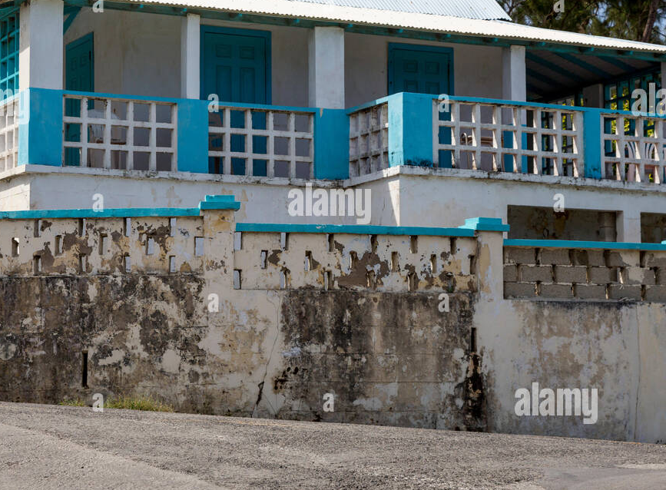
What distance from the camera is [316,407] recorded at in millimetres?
12429

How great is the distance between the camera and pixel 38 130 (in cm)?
1515

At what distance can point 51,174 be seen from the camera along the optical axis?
15.1 meters

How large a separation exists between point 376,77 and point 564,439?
27.3ft

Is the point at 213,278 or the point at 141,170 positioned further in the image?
the point at 141,170

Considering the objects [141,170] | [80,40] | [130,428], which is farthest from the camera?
[80,40]

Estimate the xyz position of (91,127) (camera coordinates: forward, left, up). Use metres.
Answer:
(16.45, 3.27, 1.60)

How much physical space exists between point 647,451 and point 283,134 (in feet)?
22.8

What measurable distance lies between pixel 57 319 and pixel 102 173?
352 centimetres

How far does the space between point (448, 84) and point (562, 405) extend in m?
7.45

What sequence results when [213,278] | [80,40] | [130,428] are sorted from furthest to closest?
[80,40], [213,278], [130,428]

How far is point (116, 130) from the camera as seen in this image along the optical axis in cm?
1664

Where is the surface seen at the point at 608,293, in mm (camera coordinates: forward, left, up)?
(13887, -3146, -549)

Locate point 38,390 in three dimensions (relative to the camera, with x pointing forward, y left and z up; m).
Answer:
(12.13, 2.94, -1.46)

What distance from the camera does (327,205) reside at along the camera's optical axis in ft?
54.1

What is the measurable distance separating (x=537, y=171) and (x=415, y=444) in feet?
22.4

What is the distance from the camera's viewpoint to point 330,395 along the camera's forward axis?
1246 centimetres

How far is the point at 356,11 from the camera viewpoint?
18.3 meters

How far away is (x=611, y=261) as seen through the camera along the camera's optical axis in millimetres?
13995

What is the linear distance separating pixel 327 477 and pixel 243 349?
11.3 feet

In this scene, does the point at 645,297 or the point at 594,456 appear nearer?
the point at 594,456

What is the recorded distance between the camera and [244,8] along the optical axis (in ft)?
53.6

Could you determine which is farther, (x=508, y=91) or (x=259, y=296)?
(x=508, y=91)
